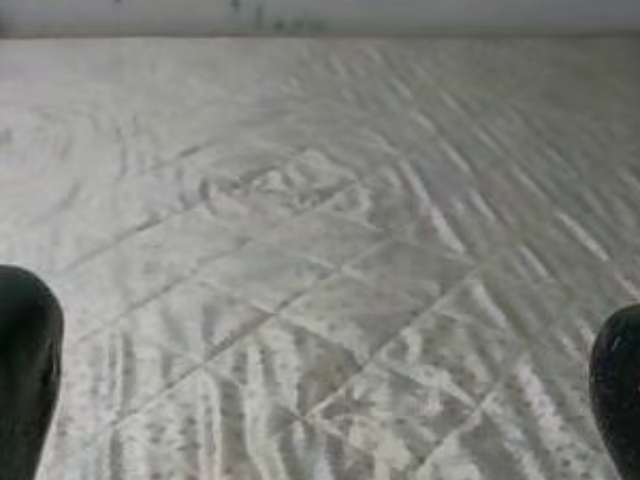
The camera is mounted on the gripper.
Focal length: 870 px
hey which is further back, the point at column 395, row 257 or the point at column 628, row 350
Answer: point at column 395, row 257
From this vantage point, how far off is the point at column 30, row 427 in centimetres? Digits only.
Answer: 9.2
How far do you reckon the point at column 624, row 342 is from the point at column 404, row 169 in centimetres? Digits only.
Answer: 92.5
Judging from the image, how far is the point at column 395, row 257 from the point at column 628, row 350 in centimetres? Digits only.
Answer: 75.1
